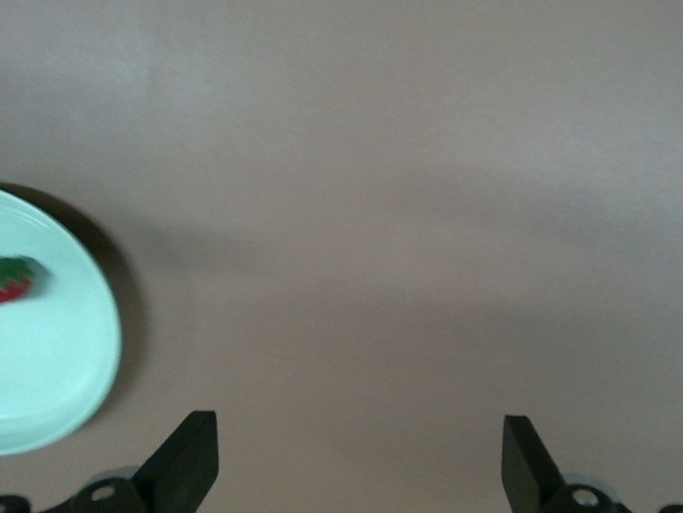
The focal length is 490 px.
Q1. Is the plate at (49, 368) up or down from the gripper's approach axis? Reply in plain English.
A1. Go down.

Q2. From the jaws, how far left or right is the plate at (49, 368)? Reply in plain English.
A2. Just about 242 mm to the left.

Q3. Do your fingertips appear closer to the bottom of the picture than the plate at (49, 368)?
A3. Yes.

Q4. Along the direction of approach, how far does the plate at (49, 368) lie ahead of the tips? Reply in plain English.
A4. About 188 mm.

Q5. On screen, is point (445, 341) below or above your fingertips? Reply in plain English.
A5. In the photo, point (445, 341) is above the fingertips.

